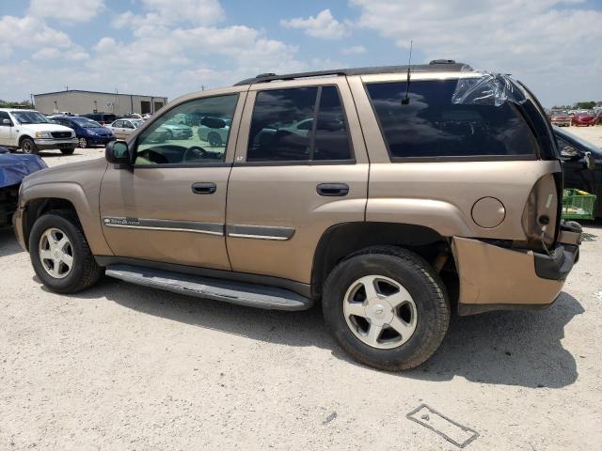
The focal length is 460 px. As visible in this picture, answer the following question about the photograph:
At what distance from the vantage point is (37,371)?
306 cm

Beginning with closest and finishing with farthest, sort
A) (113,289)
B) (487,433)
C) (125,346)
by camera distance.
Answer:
(487,433)
(125,346)
(113,289)

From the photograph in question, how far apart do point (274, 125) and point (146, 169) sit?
116 cm

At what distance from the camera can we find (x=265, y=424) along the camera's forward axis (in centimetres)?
252

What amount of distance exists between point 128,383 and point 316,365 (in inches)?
47.5

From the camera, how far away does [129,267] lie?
4.03 metres

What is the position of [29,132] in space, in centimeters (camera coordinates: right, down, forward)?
(-1027, -354, 1748)

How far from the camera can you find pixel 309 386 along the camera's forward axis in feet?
9.38

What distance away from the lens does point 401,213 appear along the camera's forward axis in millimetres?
2795

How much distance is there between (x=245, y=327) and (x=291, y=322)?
1.23 ft

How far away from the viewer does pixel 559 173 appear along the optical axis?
9.12 feet

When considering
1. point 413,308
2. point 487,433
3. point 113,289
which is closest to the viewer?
point 487,433

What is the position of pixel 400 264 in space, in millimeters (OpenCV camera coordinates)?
(609, 240, 2838)

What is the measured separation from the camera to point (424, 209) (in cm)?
274

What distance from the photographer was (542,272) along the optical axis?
8.64ft

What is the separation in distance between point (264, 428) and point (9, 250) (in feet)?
16.9

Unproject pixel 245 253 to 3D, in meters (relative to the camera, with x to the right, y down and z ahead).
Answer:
(-0.41, 0.20, 3.40)

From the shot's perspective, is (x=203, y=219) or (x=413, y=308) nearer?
(x=413, y=308)

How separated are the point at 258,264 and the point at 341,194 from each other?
2.83ft

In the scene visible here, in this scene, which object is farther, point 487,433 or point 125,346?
point 125,346

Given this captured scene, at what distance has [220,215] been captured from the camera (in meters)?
3.41

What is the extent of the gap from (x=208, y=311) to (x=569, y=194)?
5.27 meters
